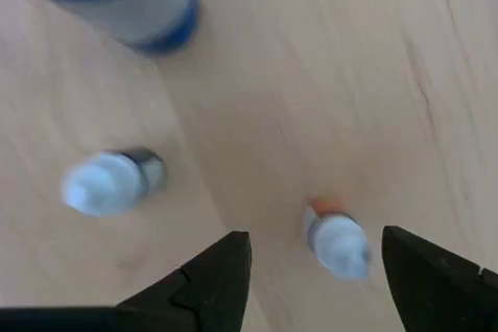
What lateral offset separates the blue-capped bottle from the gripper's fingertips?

4.7 centimeters left

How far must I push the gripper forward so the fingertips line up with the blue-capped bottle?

~0.5 centimeters

